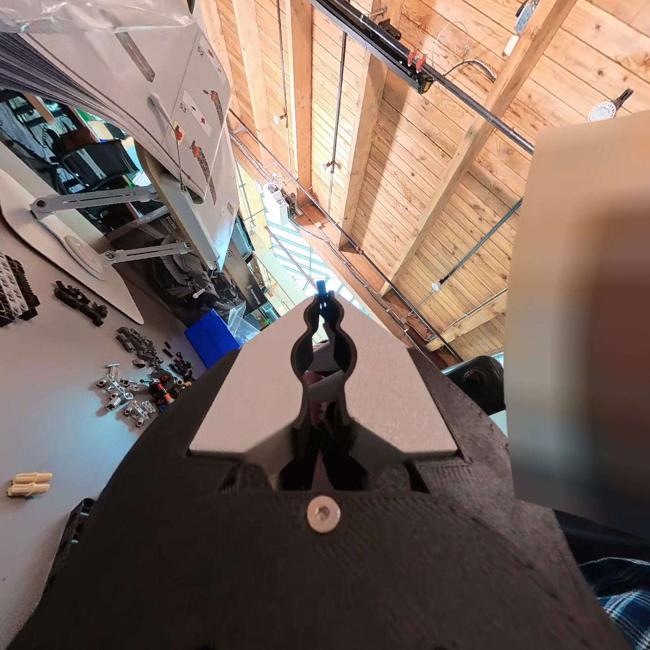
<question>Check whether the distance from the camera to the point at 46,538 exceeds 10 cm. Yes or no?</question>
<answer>Yes</answer>
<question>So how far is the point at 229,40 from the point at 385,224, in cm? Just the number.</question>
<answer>396</answer>
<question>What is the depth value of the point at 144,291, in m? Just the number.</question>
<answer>0.66</answer>
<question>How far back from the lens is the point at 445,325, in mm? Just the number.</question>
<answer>4314</answer>
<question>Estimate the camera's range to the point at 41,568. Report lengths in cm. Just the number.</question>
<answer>12</answer>
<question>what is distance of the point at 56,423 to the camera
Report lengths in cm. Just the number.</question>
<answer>18</answer>
